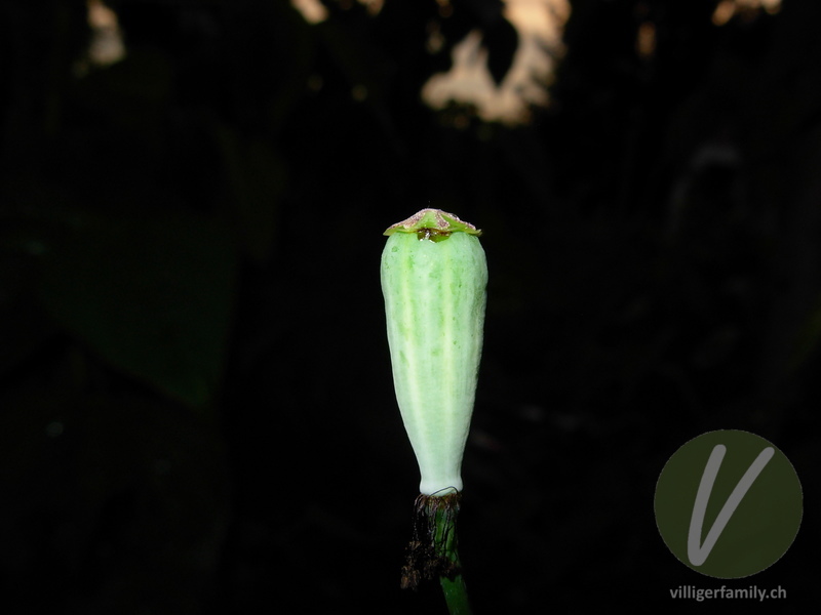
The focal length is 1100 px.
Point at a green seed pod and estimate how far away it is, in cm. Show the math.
Position in the image: (435, 336)
Edges: (431, 209), (437, 492)
Span in the image = sqrt((437 - 431)^2 + (492 - 209)^2) = 283 px
Real span: about 2.0 cm
Depth = focal length * real span / span in the image = 1100 * 2.0 / 283 = 7.8 cm
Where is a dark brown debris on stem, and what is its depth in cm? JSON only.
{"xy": [432, 540], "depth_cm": 7.9}
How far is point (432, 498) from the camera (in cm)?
7.8
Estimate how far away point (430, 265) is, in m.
0.076
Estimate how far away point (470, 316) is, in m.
0.078
